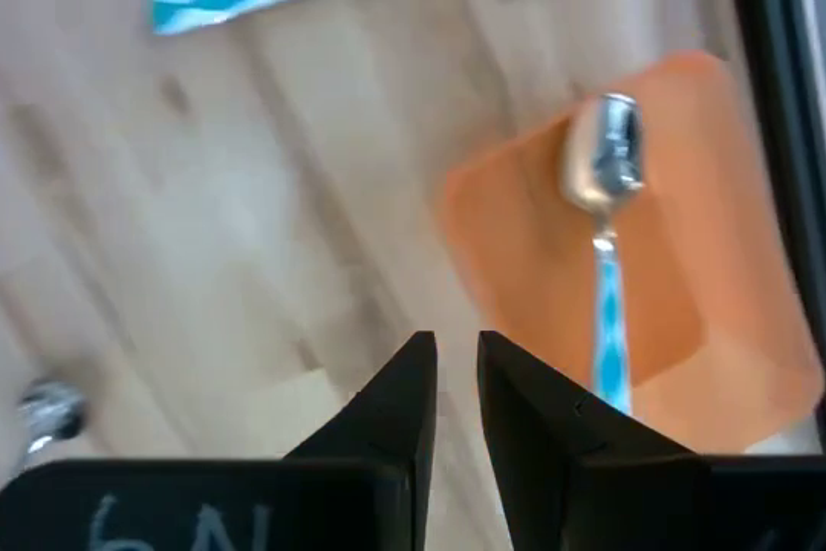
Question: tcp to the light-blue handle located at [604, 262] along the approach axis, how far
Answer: 13.6 cm

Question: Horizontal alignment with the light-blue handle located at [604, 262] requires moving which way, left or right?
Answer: right

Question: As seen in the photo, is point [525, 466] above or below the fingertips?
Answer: below

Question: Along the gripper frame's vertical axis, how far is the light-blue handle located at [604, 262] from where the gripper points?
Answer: down: 2.7 cm

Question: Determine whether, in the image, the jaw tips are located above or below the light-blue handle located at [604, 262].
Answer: below

